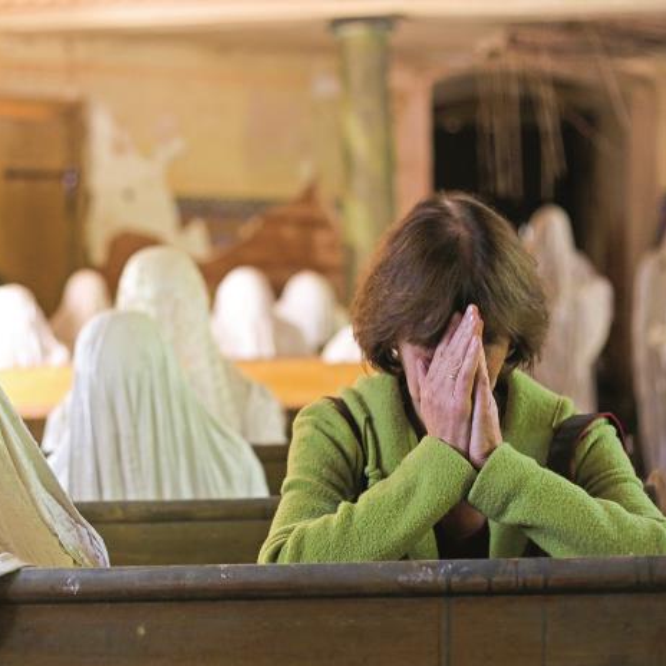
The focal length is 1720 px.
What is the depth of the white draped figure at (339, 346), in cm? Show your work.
Opposite edges: (320, 356), (363, 356)
True span ≈ 24.6 cm
Span in pixels = 363 − 320 = 43 px
Depth = focal length × true span ÷ span in pixels = 1720 × 24.6 ÷ 43 = 984.0 cm
